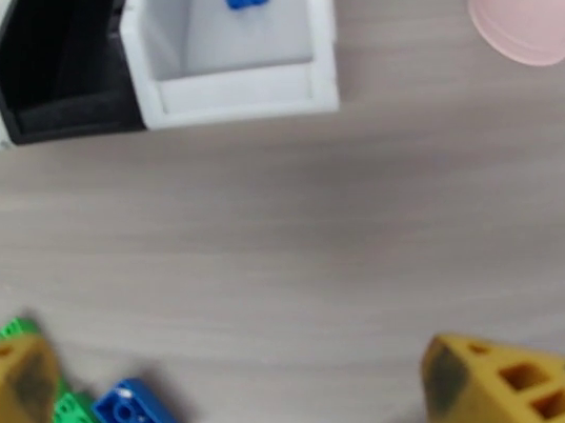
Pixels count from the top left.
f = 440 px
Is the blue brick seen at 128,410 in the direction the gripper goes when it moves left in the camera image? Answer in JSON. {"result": "yes"}
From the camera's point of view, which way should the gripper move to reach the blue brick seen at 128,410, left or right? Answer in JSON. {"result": "left"}
